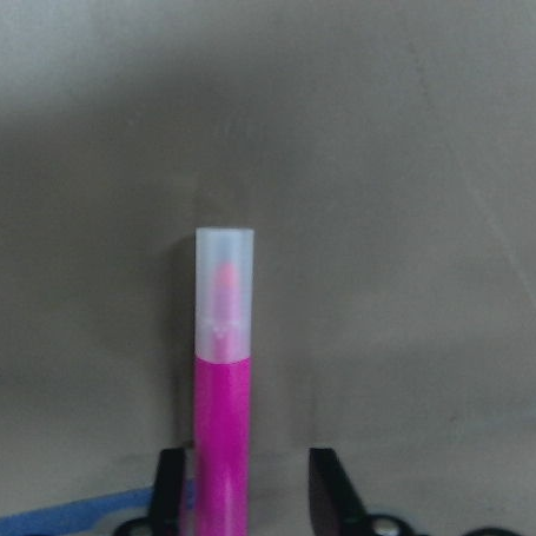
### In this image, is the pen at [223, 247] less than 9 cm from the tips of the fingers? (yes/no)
yes

